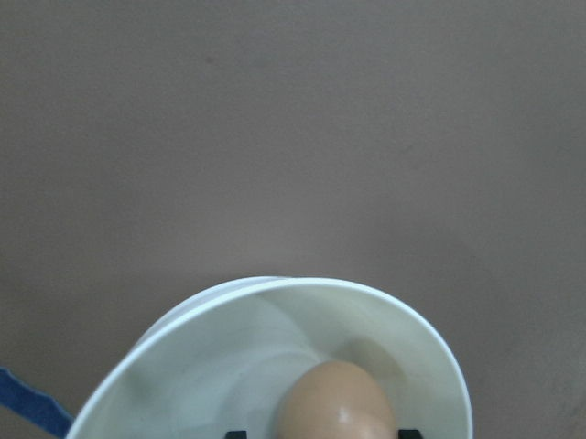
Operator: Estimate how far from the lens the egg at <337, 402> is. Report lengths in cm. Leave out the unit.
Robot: 15
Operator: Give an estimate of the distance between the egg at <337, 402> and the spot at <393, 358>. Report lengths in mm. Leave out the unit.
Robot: 37
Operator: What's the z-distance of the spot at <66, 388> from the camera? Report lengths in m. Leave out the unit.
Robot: 0.14
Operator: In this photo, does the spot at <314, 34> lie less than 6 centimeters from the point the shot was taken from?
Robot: no
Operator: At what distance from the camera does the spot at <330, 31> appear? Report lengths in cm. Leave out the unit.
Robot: 15
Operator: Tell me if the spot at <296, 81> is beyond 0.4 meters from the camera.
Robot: no
